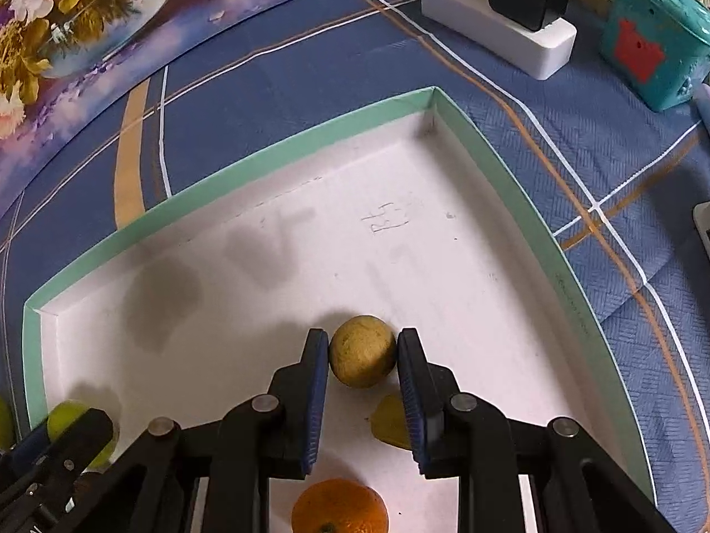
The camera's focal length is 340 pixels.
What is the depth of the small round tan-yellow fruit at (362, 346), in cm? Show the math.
Real size ≈ 2.6 cm
Edge pixels: (362, 315), (362, 387)
Size in the image = 387 - 315 = 72 px
Depth = focal length × real size / size in the image = 340 × 2.6 / 72 = 12.3 cm
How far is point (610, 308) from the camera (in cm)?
12.1
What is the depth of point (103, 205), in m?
0.188
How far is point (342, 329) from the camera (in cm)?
12.0
